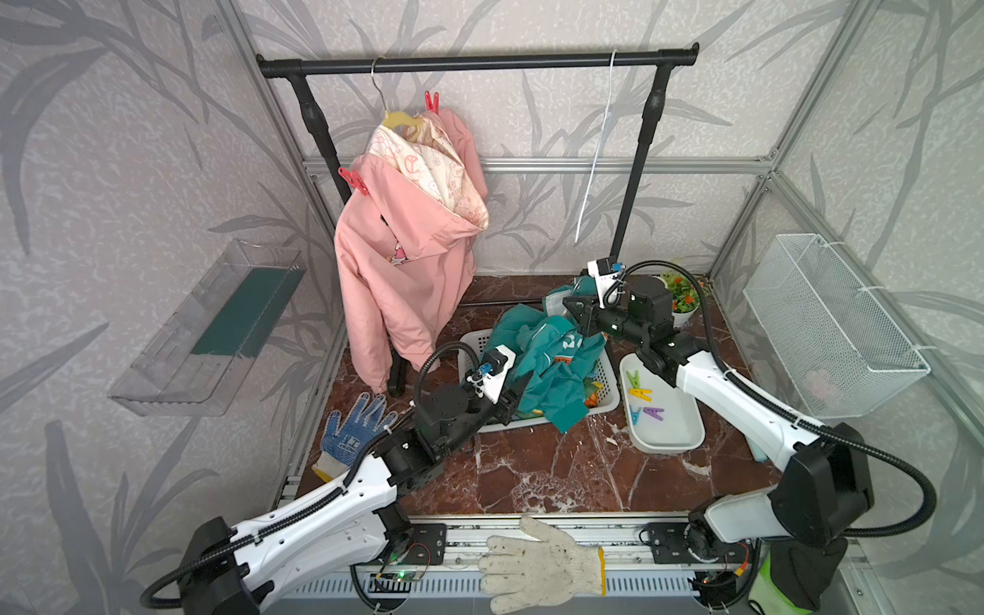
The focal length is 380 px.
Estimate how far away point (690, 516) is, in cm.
69.1
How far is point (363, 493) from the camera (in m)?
0.49
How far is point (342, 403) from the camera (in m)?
0.95
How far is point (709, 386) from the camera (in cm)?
53.2
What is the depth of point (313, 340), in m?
1.05
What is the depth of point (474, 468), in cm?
85.0
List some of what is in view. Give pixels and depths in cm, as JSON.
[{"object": "green clothespin", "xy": [635, 384], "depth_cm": 96.7}, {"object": "rainbow striped jacket", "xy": [591, 387], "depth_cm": 88.0}, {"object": "yellow clothespin", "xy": [635, 391], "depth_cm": 95.1}]
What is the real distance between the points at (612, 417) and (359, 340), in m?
0.61
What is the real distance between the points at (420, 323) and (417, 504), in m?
0.39
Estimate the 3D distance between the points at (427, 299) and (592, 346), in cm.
41.1
